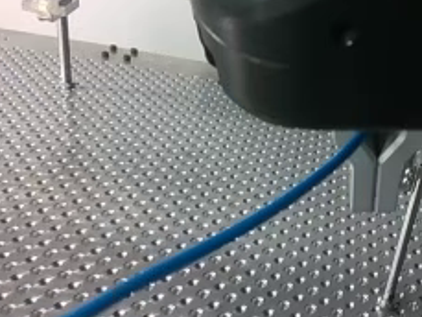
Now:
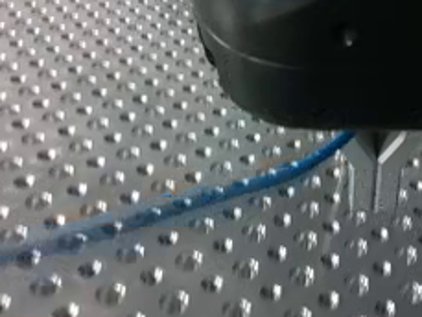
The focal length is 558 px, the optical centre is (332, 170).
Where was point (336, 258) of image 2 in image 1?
out of view
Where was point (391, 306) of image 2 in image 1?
out of view
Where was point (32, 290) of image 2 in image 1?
out of view
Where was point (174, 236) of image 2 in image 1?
out of view
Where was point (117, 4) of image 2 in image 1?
[216, 182]
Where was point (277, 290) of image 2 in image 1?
out of view
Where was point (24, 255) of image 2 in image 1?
out of view
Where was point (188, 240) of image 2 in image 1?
out of view
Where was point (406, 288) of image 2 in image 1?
out of view
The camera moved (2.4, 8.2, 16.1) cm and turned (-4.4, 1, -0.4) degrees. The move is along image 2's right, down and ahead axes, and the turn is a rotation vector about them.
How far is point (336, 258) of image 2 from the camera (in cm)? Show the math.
Same point in image 1: out of view, so can't triangulate
Depth ≈ 21.0 cm
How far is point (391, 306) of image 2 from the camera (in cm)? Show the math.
Same point in image 1: out of view, so can't triangulate
Depth ≈ 19.4 cm
